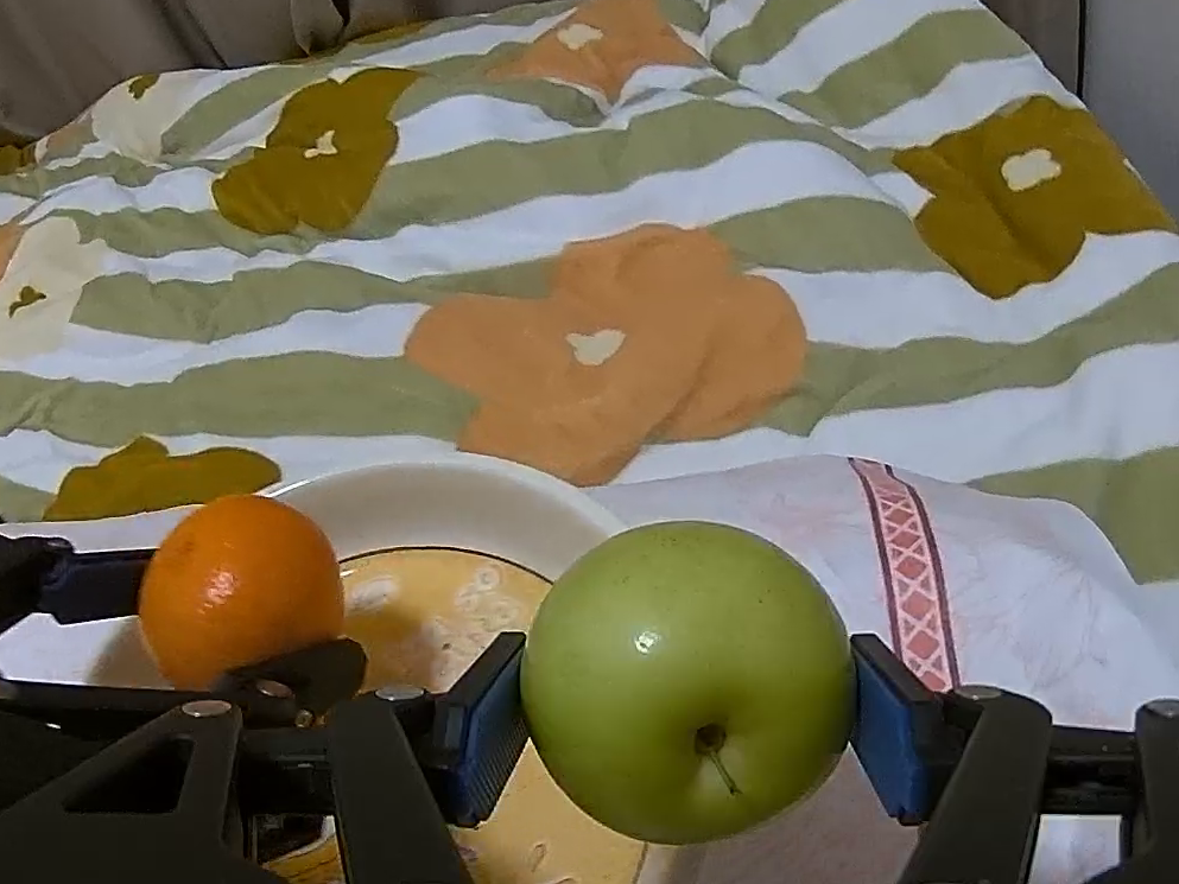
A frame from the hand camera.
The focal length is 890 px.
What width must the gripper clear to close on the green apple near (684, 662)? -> Approximately 5 centimetres.
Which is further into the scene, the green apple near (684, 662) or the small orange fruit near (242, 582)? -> The small orange fruit is more distant.
